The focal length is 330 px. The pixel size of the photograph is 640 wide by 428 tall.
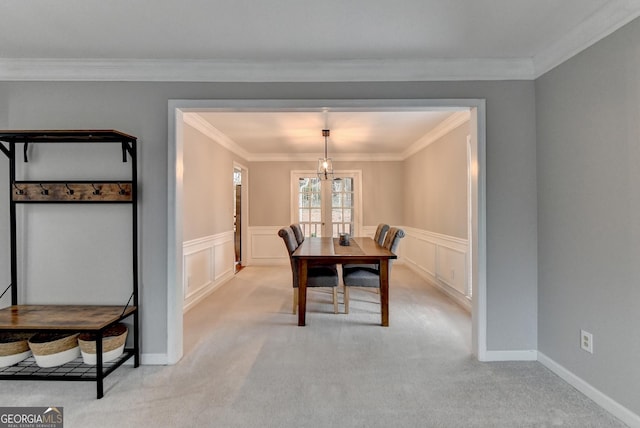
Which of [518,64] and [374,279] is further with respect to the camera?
[374,279]

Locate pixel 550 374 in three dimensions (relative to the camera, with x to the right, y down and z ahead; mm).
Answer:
(1609, 1120, 2301)

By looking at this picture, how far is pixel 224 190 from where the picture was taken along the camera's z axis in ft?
17.0

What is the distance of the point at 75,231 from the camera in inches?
98.7

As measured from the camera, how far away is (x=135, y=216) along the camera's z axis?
246cm

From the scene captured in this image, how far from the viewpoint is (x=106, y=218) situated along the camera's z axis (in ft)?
8.25

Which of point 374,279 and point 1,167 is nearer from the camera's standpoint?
point 1,167

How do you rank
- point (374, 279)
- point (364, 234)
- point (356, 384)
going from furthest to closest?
point (364, 234)
point (374, 279)
point (356, 384)

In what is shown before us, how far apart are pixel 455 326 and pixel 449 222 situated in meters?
1.58

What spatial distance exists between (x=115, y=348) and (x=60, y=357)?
318 millimetres

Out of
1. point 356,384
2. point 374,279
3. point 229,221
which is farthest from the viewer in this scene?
point 229,221

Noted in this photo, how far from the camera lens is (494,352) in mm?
2512

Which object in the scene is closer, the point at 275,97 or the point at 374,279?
the point at 275,97

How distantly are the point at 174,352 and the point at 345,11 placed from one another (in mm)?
2617

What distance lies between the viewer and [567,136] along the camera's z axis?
219 cm

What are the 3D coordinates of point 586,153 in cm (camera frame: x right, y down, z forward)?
(164, -37, 203)

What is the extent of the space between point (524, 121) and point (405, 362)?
80.4 inches

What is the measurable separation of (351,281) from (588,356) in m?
1.99

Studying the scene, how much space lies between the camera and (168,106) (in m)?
2.52

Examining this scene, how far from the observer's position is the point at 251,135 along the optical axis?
4887mm

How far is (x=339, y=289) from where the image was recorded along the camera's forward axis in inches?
187

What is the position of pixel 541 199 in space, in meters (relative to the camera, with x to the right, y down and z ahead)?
(1.64, -0.11, 2.45)

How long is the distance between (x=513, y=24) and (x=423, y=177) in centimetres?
360
